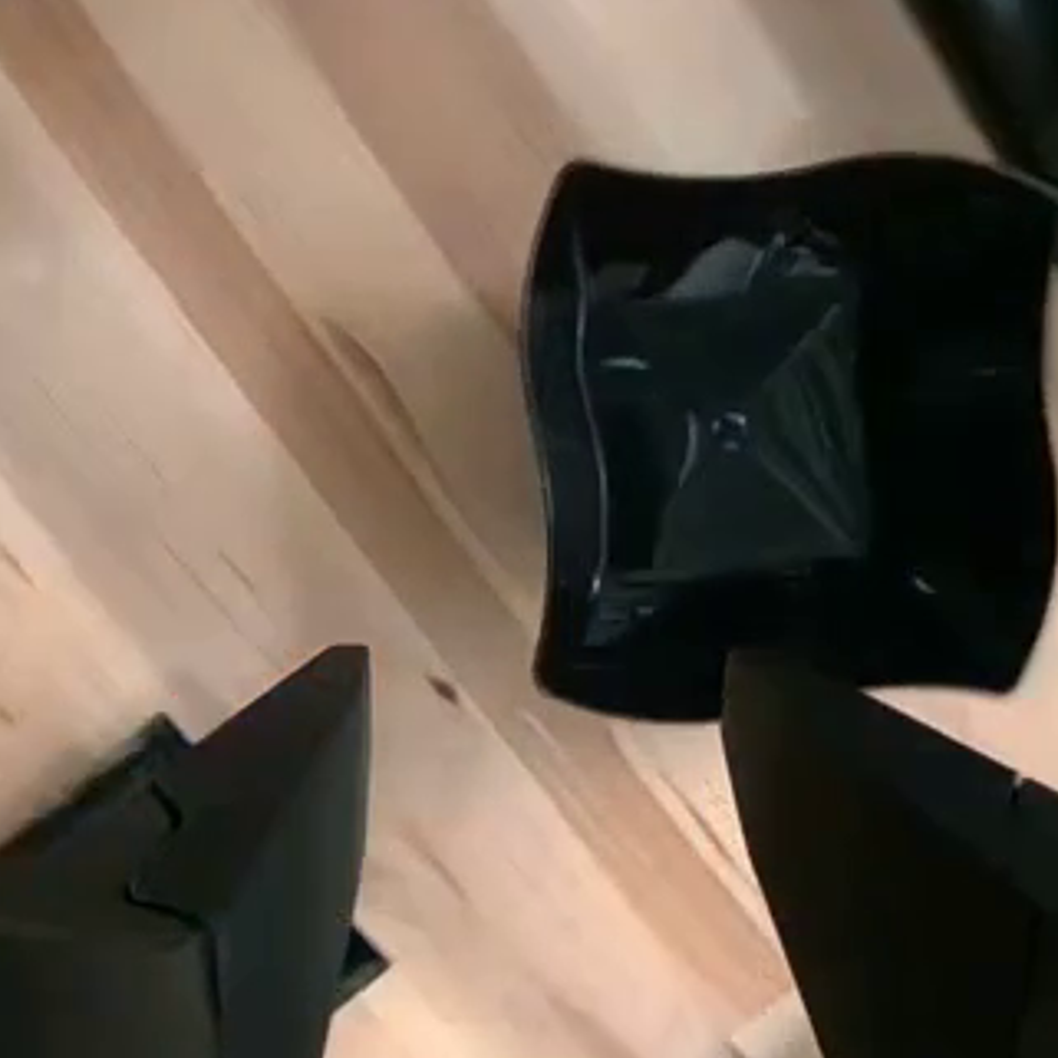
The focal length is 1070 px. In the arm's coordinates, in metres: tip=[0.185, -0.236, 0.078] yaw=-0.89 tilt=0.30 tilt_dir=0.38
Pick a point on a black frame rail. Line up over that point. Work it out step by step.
Black frame rail: at (1036, 44)
Where the gripper would land: (475, 566)
Error right in the image ≈ 0.095 m
Error up in the image ≈ 0.090 m
Image right, in the arm's axes = (cos(yaw), sin(yaw)) = (cos(-0.89), sin(-0.89)) = (0.629, -0.777)
Image up, in the arm's axes = (-sin(yaw), cos(yaw)) = (0.777, 0.629)
Move = error right * image right + error up * image up = 0.095 * (0.629, -0.777) + 0.090 * (0.777, 0.629) = (0.130, -0.017) m
New position = tip + move = (0.185, -0.236) + (0.130, -0.017) = (0.315, -0.253) m
Distance to move = sqrt(0.130^2 + (-0.017)^2) = 0.131 m
Lined up before moving (within 0.02 m)? 0.131 >= 0.02, so no
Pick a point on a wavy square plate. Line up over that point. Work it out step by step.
Wavy square plate: at (789, 453)
Where the gripper would land: (475, 566)
Error right in the image ≈ 0.057 m
Error up in the image ≈ 0.021 m
Image right, in the arm's axes = (cos(yaw), sin(yaw)) = (cos(-0.89), sin(-0.89)) = (0.629, -0.777)
Image up, in the arm's axes = (-sin(yaw), cos(yaw)) = (0.777, 0.629)
Move = error right * image right + error up * image up = 0.057 * (0.629, -0.777) + 0.021 * (0.777, 0.629) = (0.052, -0.031) m
New position = tip + move = (0.185, -0.236) + (0.052, -0.031) = (0.237, -0.267) m
Distance to move = sqrt(0.052^2 + (-0.031)^2) = 0.061 m
Lined up before moving (within 0.02 m)? 0.061 >= 0.02, so no
